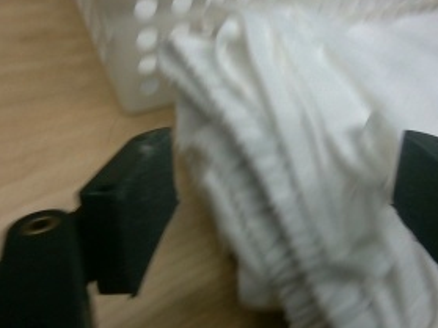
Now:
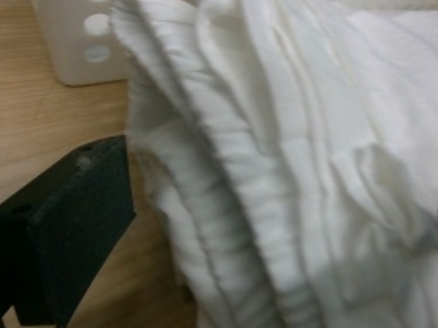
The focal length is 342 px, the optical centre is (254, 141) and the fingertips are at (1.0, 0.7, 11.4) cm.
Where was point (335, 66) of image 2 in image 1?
[323, 69]
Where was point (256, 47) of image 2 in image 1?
[255, 63]
